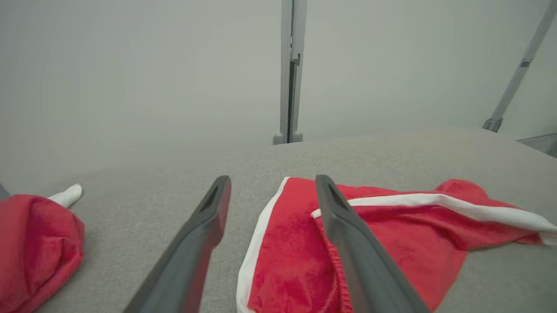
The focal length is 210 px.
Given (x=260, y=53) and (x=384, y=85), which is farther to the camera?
(x=384, y=85)

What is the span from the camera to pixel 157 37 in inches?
21.59

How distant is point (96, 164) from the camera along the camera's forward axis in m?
0.692

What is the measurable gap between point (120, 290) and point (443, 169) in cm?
49.0

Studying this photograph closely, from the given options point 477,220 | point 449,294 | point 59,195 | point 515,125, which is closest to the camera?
point 449,294

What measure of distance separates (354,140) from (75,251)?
0.496 m

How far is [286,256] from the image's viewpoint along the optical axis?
8.34 inches

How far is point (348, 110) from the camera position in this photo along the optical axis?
0.810 meters

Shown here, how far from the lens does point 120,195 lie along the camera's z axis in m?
0.326

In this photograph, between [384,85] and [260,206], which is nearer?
[260,206]

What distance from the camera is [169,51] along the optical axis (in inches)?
22.51

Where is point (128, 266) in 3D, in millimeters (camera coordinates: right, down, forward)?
(-161, 108, 224)

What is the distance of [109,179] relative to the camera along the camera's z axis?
14.56 inches

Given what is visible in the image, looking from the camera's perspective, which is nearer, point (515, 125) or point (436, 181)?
point (436, 181)

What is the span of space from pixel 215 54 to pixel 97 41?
0.961 feet

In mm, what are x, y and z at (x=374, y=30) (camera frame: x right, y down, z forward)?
(305, -435, 666)

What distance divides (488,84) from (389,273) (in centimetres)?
126.7

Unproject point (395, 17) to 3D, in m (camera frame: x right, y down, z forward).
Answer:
(0.371, -0.473, 0.657)

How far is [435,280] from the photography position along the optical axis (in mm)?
191

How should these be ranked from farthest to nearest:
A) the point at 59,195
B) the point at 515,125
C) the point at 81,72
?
the point at 515,125
the point at 81,72
the point at 59,195

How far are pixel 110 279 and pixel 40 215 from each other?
0.312 ft

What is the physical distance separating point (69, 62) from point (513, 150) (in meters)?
1.091

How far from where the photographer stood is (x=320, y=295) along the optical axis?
0.181 meters
